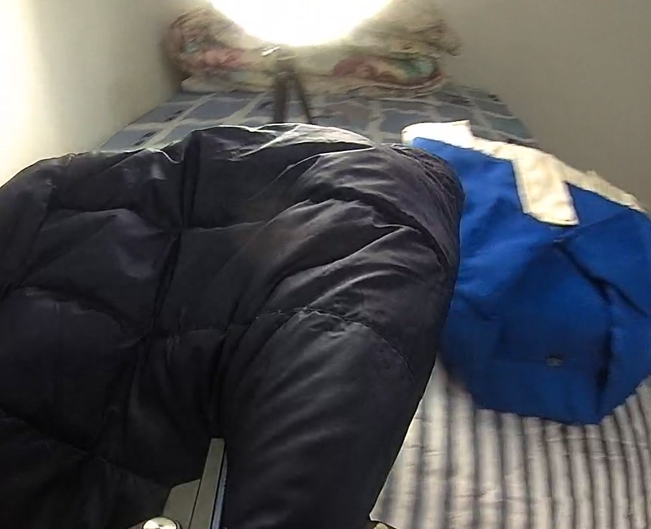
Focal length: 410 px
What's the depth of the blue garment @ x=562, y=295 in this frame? Roughly 0.301 metres.
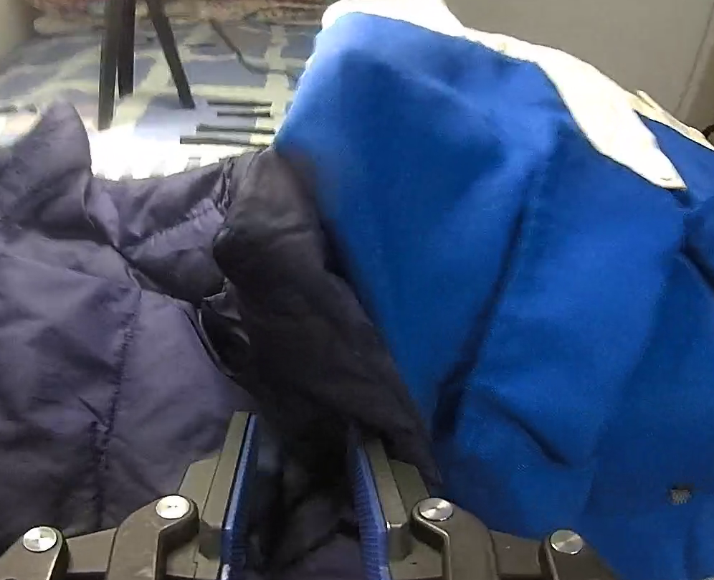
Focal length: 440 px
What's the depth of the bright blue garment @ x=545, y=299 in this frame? Roughly 0.124 metres.
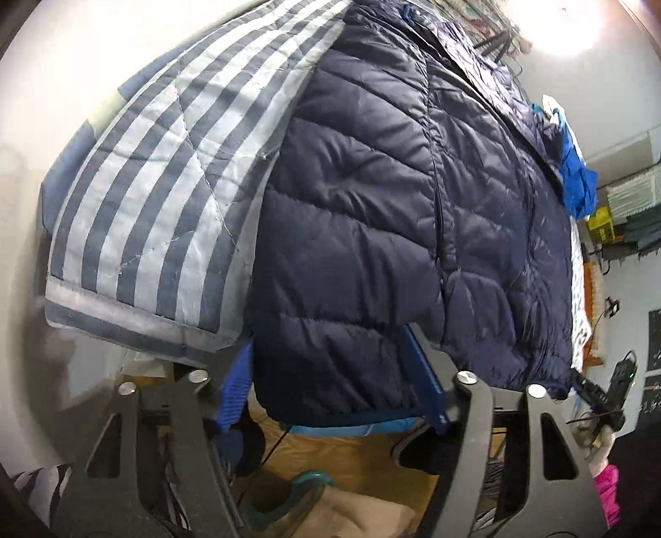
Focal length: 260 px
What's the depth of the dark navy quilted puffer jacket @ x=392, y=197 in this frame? Roughly 0.154 metres.
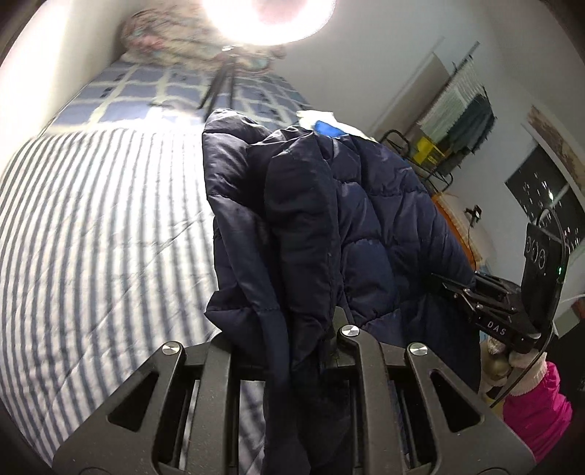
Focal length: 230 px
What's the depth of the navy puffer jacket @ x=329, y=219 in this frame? Roughly 0.084 metres.
